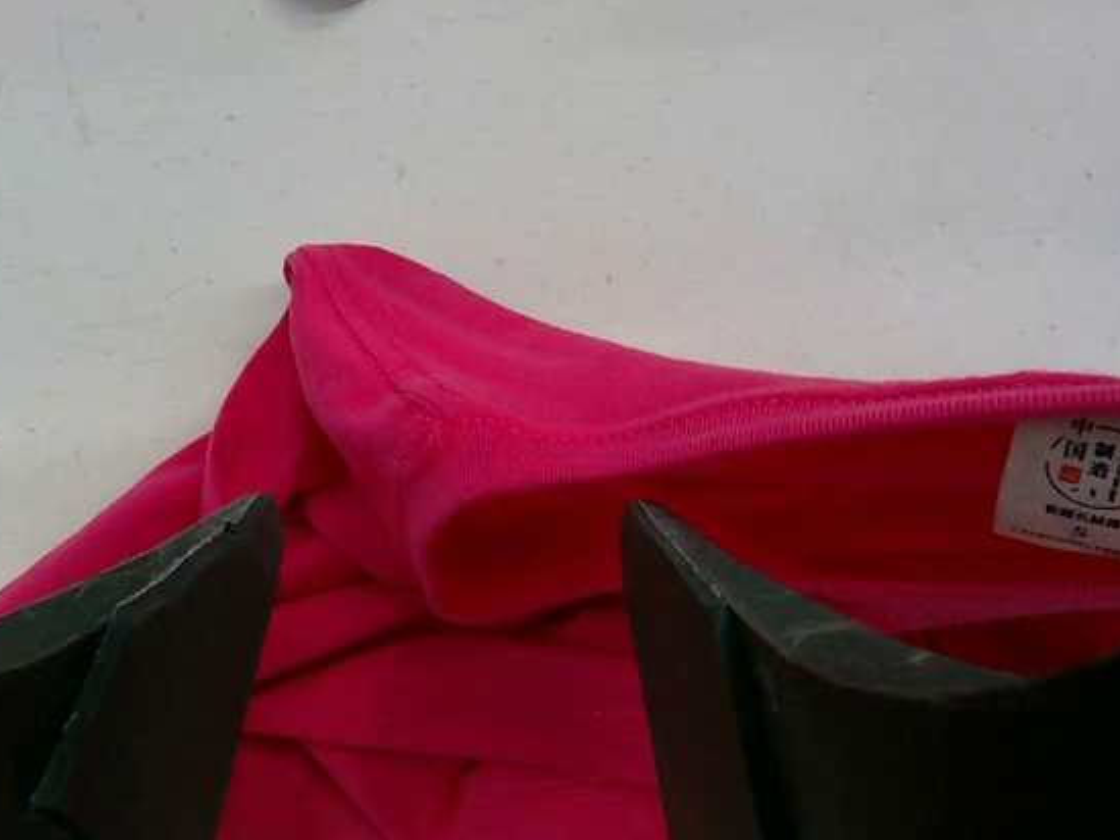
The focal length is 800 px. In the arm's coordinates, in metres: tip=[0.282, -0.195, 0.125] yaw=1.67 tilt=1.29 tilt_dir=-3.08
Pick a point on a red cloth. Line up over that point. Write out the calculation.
Red cloth: at (447, 749)
Where the gripper would land: (436, 552)
Gap right in the image ≈ 0.007 m
Gap up in the image ≈ -0.040 m
Image right, in the arm's axes = (cos(yaw), sin(yaw)) = (cos(1.67), sin(1.67)) = (-0.099, 0.995)
Image up, in the arm's axes = (-sin(yaw), cos(yaw)) = (-0.995, -0.099)
Move = gap right · image right + gap up · image up = 0.007 · (-0.099, 0.995) + (-0.040) · (-0.995, -0.099) = (0.039, 0.011) m
New position = tip + move = (0.282, -0.195) + (0.039, 0.011) = (0.321, -0.184) m
Length of the move = √(0.039² + 0.011²) = 0.041 m
Lined up before the move (within 0.02 m)? 0.041 ≥ 0.02, so no
